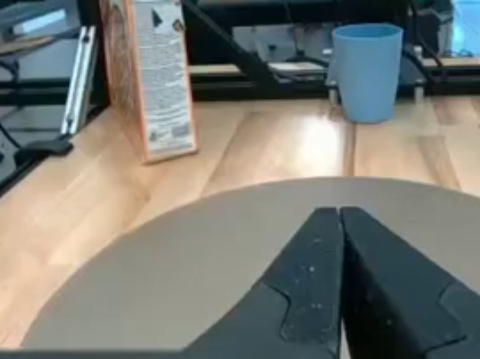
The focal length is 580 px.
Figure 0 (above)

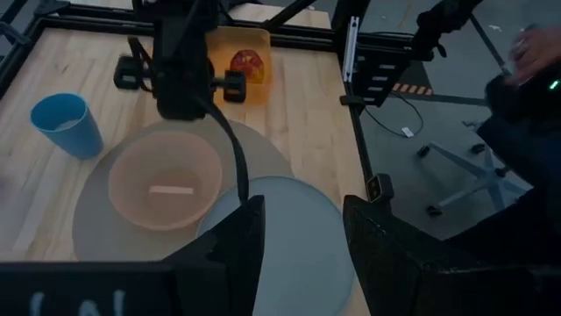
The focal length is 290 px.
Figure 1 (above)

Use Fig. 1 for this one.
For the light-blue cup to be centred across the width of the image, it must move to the right.
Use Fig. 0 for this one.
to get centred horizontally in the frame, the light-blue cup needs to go left.
